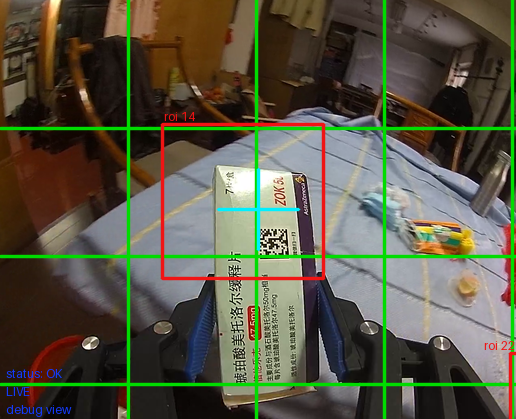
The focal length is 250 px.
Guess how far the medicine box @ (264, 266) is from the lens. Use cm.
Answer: 10.1 cm
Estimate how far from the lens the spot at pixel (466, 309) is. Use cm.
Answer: 23.9 cm
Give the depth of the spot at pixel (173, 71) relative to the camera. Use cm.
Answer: 176.1 cm
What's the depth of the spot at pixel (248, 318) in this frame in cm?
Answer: 9.3 cm
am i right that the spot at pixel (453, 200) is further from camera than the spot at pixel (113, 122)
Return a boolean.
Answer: False
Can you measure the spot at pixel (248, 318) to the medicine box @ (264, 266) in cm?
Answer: 2.3 cm
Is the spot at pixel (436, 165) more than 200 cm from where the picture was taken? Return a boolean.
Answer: False
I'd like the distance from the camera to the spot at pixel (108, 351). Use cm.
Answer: 6.4 cm
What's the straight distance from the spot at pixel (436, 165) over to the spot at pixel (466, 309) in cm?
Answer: 65.4 cm
